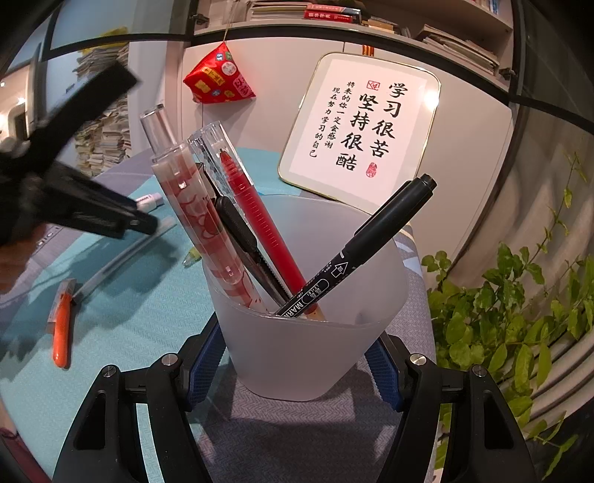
Question: What is the depth value of the bench near x=290, y=427?
A. 5.0 cm
B. 1.1 cm
C. 10.4 cm
D. 2.4 cm
Answer: C

Question: ok so pixel x=380, y=202 and pixel x=467, y=206, which one is further away from the camera in this shot
A. pixel x=380, y=202
B. pixel x=467, y=206
Answer: B

Question: Please tell me the depth of the red pyramid-shaped packet near x=217, y=80 as seen from the camera.
A. 18.5 cm
B. 28.5 cm
C. 12.0 cm
D. 43.8 cm
Answer: D

Question: Which would the camera see as farther away: pixel x=232, y=365 or the white cabinet wall near x=472, y=123?
A. pixel x=232, y=365
B. the white cabinet wall near x=472, y=123
Answer: B

Question: Give the 3D distance separating the white cabinet wall near x=472, y=123 and the bench near x=290, y=427.
A. 73.7 cm
B. 128.8 cm
Answer: A

Question: How much deeper does pixel x=276, y=408 sit in the image than pixel x=117, y=383?
A. 6.0 cm
B. 2.8 cm
Answer: A

Question: Estimate the distance that separates the framed calligraphy sign near x=358, y=128 and pixel x=343, y=183.
A. 17.0 cm
B. 8.3 cm
C. 34.9 cm
Answer: B

